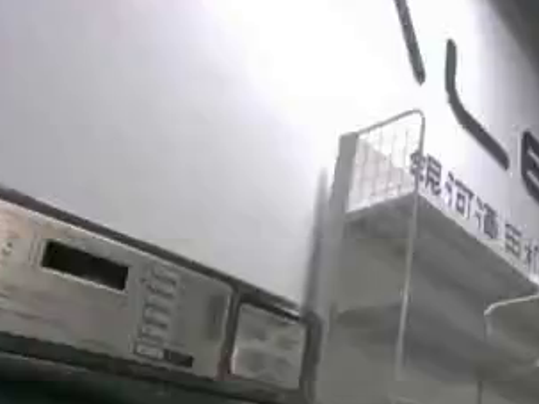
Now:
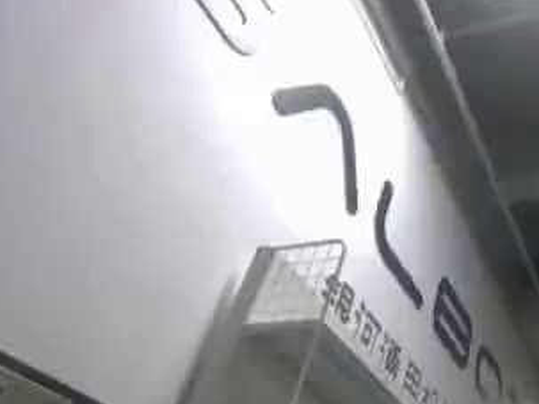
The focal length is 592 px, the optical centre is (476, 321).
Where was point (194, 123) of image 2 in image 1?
[251, 20]
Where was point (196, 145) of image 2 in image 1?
[259, 43]
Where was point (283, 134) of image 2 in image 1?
[336, 11]
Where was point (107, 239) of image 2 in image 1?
[207, 155]
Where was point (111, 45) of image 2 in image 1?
out of view
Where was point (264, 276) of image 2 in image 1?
[353, 163]
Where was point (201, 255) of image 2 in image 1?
[292, 153]
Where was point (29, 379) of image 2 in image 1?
[191, 270]
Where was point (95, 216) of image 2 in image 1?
[190, 135]
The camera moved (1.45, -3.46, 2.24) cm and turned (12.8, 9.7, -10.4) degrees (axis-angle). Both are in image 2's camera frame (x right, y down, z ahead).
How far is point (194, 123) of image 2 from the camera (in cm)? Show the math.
Same point in image 1: (251, 20)
Lens distortion: small
Corrected for the turn = (251, 20) rotated by (-12.8, -9.7, 10.4) degrees = (202, 114)
Parallax in y = 114 - 123 = -9 px, too small to triangulate
Estimated depth: about 160.3 cm
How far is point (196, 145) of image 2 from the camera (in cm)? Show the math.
Same point in image 1: (259, 43)
Lens distortion: small
Corrected for the turn = (259, 43) rotated by (-12.8, -9.7, 10.4) degrees = (204, 136)
Parallax in y = 136 - 145 = -9 px, too small to triangulate
Estimated depth: about 160.7 cm
